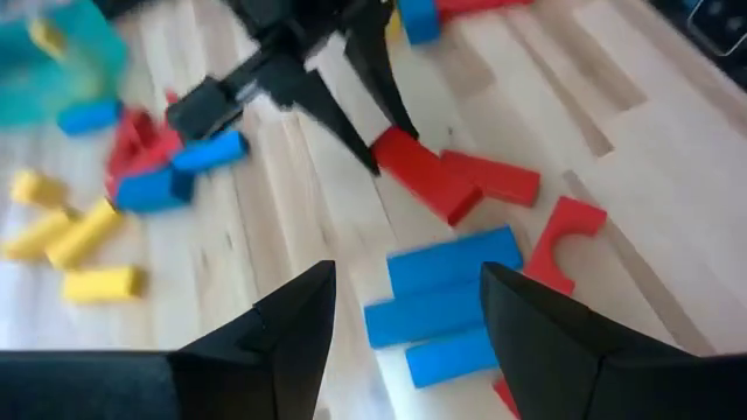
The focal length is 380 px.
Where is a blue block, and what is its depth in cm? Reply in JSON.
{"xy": [455, 356], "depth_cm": 23.9}
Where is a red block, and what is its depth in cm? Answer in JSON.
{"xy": [449, 196], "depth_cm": 19.5}
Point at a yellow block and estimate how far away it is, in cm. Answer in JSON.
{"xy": [99, 222], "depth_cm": 36.2}
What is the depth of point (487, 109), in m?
0.320
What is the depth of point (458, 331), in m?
0.246
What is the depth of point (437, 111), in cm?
33.2
